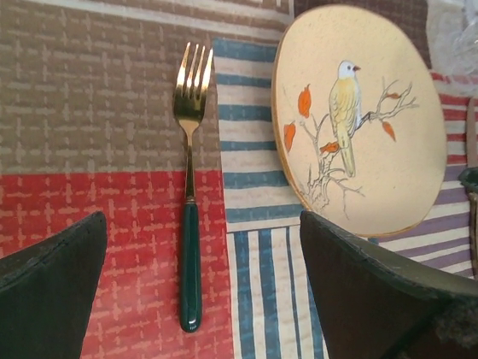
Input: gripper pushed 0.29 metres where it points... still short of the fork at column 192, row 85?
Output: No
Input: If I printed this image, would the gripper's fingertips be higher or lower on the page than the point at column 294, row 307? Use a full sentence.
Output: In the image, the gripper's fingertips appear higher than the point at column 294, row 307.
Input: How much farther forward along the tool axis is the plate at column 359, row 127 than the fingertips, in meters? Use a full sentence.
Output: Moving straight along its axis, the tool tip reaches the level of the plate at column 359, row 127 after 0.143 metres.
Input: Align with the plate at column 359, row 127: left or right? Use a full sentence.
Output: To grasp the plate at column 359, row 127, the jaws have to slide right.
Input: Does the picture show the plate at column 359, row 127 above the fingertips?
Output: Yes.
